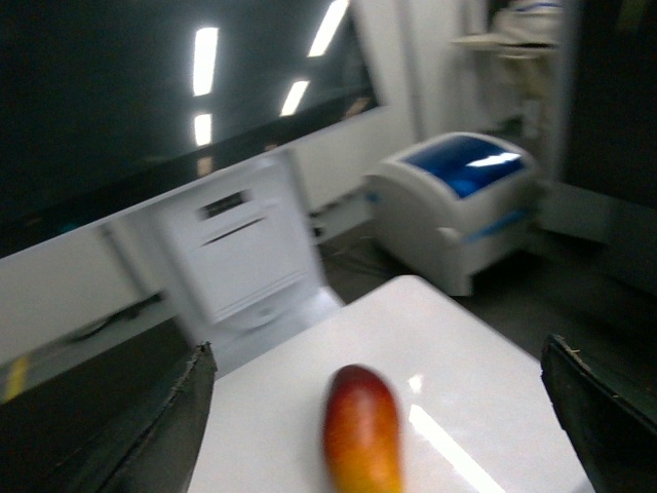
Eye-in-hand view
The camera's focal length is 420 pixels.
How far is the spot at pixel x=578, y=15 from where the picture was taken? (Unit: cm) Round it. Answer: 39 cm
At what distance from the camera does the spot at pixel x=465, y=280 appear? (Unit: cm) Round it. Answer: 57 cm
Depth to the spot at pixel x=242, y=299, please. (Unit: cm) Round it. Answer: 47 cm
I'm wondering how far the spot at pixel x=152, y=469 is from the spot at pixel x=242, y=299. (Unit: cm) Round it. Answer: 40 cm
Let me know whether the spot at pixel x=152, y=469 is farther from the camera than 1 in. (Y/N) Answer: Y
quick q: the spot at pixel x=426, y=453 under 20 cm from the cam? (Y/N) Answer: N
